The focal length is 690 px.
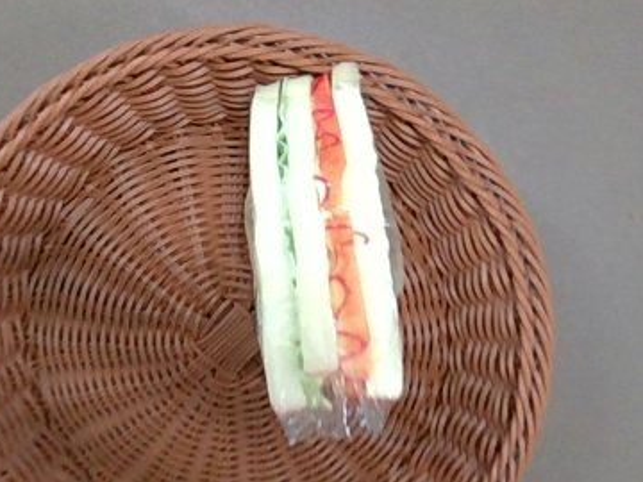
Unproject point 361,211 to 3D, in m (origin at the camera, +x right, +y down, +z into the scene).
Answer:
(0.015, -0.011, 0.263)

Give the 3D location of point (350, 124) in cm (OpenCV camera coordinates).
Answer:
(1.1, -4.6, 28.3)

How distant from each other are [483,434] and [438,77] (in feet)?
0.599

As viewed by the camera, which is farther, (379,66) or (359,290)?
(379,66)

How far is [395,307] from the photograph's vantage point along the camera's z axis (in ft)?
0.816

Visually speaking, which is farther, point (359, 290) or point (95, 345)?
point (95, 345)

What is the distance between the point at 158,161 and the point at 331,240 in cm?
13.4

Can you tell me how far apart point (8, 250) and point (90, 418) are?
9.7 cm

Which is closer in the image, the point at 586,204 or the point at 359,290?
the point at 359,290

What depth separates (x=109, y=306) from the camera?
0.349m

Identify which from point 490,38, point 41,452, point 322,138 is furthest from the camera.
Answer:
point 490,38

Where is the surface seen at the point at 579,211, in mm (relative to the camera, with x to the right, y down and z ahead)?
(136, -15, 382)

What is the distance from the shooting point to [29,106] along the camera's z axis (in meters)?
0.299

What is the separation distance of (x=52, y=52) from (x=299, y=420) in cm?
23.8

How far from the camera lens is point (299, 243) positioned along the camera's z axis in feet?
0.828

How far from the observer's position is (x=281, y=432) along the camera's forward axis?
0.359m

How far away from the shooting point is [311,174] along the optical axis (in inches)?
10.58

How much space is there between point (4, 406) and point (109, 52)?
0.595ft

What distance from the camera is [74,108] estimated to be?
1.003 feet

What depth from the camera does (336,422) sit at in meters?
0.233

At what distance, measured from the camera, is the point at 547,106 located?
1.240 feet

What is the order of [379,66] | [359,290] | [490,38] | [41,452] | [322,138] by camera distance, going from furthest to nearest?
[490,38] → [41,452] → [379,66] → [322,138] → [359,290]

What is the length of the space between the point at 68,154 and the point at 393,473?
23.1 cm
